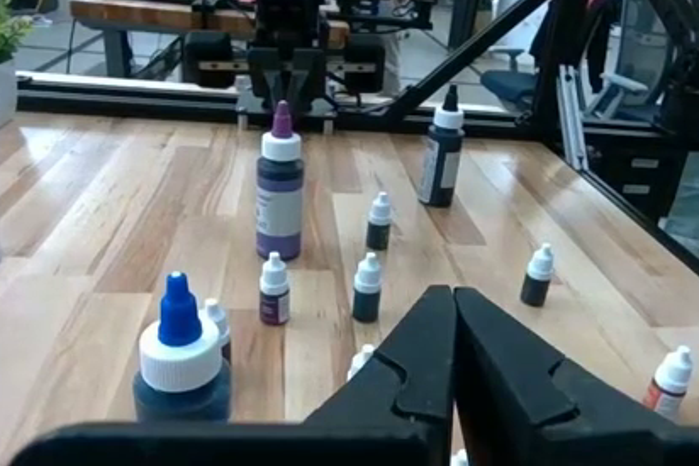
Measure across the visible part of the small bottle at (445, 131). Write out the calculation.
True size ≈ 12.3 cm
Opposite edges: (433, 206), (453, 86)
Size in pixels = √((453 − 433)² + (206 − 86)²) = 122 px
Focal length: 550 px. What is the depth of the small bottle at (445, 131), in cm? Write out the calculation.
Distance = focal length × true size ÷ size in pixels = 550 × 12.3 ÷ 122 = 55.5 cm
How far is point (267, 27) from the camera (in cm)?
52.5
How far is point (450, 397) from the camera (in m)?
0.07
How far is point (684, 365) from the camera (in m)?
0.31
